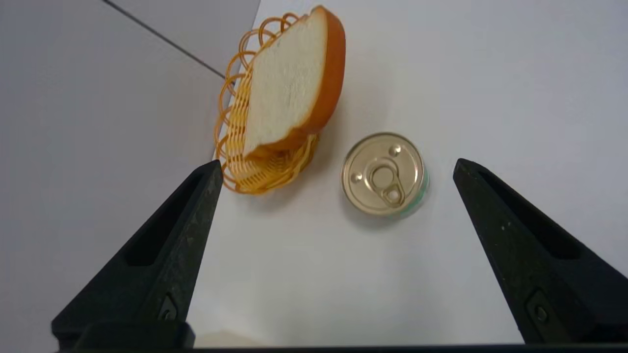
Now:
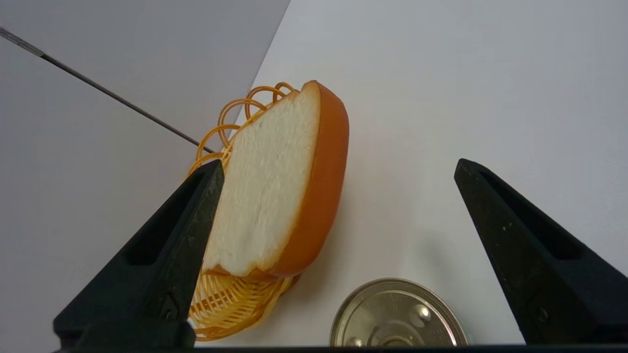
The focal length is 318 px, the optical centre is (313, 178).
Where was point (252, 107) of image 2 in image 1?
[264, 35]
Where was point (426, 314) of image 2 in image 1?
[399, 149]
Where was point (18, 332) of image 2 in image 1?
[118, 211]
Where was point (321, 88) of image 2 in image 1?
[326, 11]
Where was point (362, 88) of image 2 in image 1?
[347, 15]
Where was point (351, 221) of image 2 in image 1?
[346, 114]
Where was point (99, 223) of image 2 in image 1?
[156, 134]
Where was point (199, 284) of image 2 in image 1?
[241, 168]
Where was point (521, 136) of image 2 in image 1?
[460, 38]
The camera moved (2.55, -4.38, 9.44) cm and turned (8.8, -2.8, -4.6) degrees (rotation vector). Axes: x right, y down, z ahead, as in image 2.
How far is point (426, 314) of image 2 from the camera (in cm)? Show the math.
Match in image 1: (399, 149)
Lens distortion: small
Corrected for the turn = (399, 149) rotated by (-8.8, 2.8, 4.6) degrees = (416, 206)
Shift in y = 206 - 314 = -108 px
Pixels from centre = 206 - 178 = 28 px
Depth = (focal length * move down - pixels from centre * move ahead) / shift = (318 * (-4.38) - 28 * 9.44) / (-108) = (-1392.84 - 264.32) / (-108) = -1657.16 / (-108) = 15.3 cm
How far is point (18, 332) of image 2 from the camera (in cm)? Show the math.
Match in image 1: (118, 211)
Lens distortion: small
Corrected for the turn = (118, 211) rotated by (-8.8, 2.8, 4.6) degrees = (131, 245)
Shift in x = 131 - 18 = 113 px
Pixels from centre = 131 - 313 = -182 px
Depth = (focal length * move right - pixels from centre * move ahead) / shift = (318 * 2.55 - (-182) * 9.44) / 113 = (810.9 - (-1718.08)) / 113 = 2528.98 / 113 = 22.4 cm
